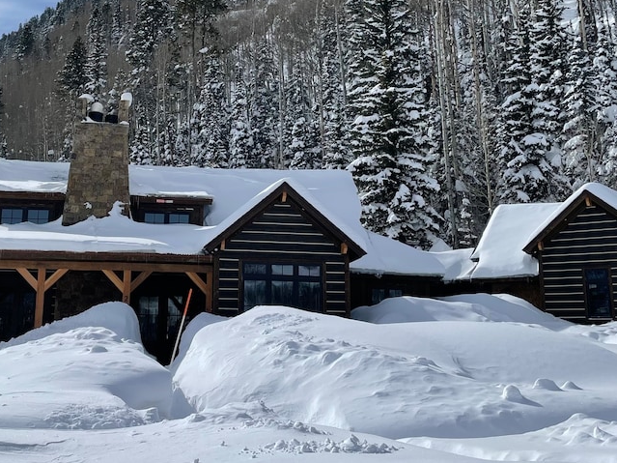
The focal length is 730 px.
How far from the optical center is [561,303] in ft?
80.3

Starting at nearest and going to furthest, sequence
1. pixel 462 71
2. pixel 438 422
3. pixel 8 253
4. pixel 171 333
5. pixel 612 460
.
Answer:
pixel 612 460, pixel 438 422, pixel 8 253, pixel 171 333, pixel 462 71

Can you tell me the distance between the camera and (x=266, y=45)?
66473mm

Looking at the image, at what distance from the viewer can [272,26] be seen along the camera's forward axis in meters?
69.6

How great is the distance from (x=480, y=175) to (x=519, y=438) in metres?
33.5

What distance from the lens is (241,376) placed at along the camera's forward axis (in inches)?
473

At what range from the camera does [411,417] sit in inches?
381

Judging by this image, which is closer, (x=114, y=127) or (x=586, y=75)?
(x=114, y=127)

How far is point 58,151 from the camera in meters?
56.5

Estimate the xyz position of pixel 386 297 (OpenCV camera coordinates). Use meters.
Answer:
(2.77, 2.30, 27.11)

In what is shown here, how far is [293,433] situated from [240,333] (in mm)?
6715

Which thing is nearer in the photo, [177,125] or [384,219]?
[384,219]

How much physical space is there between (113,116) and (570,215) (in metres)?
19.3

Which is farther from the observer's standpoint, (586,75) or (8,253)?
(586,75)

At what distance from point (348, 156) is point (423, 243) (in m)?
9.19

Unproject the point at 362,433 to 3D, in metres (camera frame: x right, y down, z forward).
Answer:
(0.64, 2.44, 9.38)

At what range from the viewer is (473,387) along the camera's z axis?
1087 centimetres

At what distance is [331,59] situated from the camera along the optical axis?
57.0 metres

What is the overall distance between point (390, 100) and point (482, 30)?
23724mm

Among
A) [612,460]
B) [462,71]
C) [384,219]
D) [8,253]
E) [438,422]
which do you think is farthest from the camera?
[462,71]

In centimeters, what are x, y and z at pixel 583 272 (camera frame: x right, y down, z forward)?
(861, 120, 2411)

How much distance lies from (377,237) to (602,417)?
17909 mm

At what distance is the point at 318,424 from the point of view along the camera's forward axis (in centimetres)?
990
